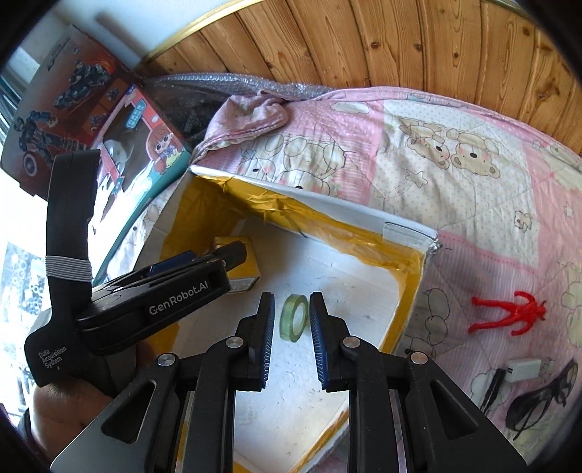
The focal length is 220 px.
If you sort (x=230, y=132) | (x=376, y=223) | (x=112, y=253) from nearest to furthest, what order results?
(x=376, y=223)
(x=230, y=132)
(x=112, y=253)

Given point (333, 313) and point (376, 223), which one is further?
point (333, 313)

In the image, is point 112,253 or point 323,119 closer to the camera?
point 323,119

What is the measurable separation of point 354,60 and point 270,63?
0.517ft

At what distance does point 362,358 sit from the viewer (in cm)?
6.4

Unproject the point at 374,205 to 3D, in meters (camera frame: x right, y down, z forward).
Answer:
(0.102, -0.042, 0.248)

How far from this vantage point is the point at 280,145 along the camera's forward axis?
0.337 m

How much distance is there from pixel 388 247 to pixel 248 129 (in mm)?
294

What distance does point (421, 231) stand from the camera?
108 mm

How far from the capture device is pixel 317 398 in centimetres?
19.6

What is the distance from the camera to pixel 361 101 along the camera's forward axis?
313 millimetres

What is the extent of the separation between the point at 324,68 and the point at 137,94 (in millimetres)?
401

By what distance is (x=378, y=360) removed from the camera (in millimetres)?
62

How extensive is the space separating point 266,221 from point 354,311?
0.146m

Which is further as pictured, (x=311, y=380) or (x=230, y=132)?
(x=230, y=132)

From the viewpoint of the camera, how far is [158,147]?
33.1 centimetres

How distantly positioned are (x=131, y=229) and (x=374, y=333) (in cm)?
42.3

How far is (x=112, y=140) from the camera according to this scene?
1.173 ft

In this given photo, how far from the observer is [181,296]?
97mm

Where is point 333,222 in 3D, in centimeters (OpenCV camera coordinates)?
(3.4, -1.4, 16.7)

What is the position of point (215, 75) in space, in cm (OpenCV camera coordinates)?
(-15.2, -34.4, 35.6)

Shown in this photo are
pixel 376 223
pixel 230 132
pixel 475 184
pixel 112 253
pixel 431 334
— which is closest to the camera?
pixel 376 223

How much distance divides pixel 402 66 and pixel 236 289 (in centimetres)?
40.2
